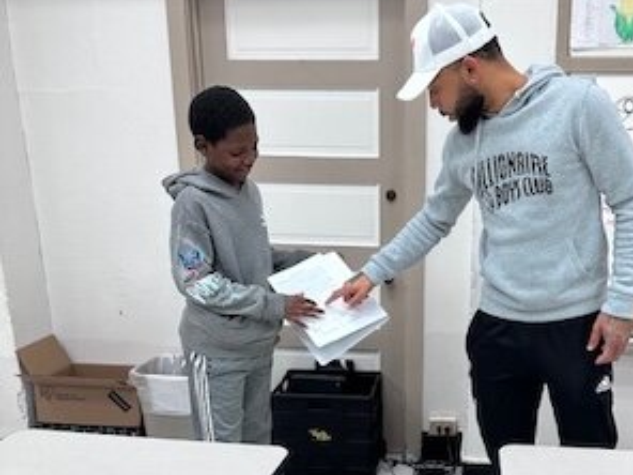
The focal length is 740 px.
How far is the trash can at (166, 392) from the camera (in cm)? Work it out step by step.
Edges: (156, 356), (169, 439)
Actual span ≈ 32.4 cm
Span in the image = √((169 − 156)² + (439 − 356)²) = 84 px
Distance = focal length × actual span ÷ span in the image = 740 × 32.4 ÷ 84 = 285.4 cm
